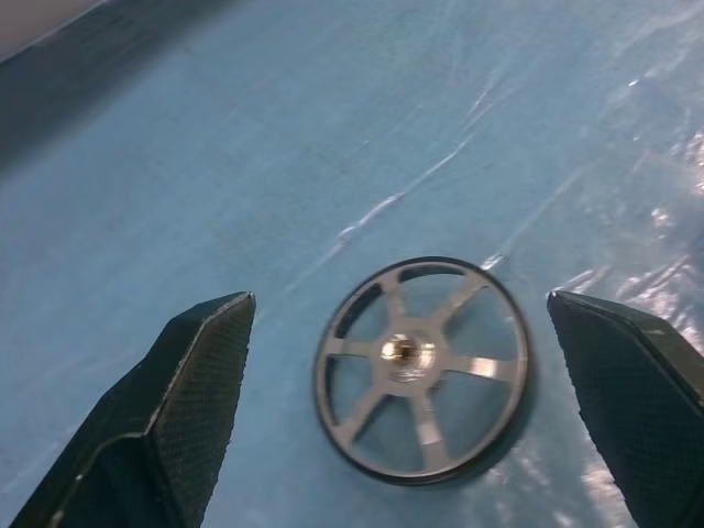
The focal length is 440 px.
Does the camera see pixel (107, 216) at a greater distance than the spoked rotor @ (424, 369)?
yep

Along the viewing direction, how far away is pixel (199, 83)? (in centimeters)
33.2 cm

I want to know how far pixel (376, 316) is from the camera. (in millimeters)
181 mm

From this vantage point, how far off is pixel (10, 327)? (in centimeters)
24.5 cm

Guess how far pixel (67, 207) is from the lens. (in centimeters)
28.9 cm

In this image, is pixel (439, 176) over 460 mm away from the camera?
nope

